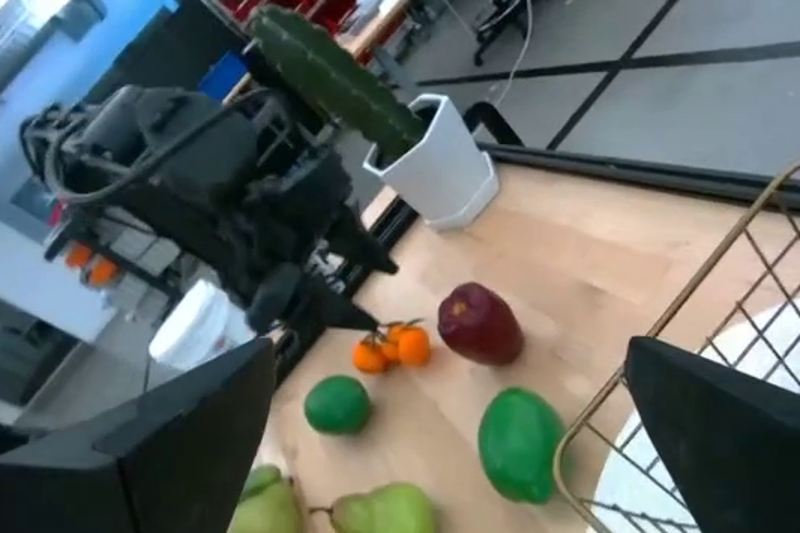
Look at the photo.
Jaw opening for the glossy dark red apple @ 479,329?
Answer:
8.4 cm or so.
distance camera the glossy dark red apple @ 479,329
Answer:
About 43.0 cm from the camera.
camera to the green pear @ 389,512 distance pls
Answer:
Approximately 39.2 cm.
